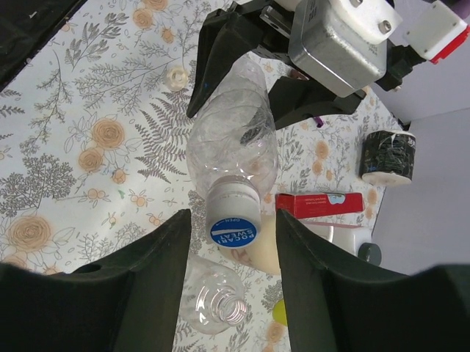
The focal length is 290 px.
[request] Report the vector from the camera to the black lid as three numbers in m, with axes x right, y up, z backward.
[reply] 0.175, -0.096, -0.373
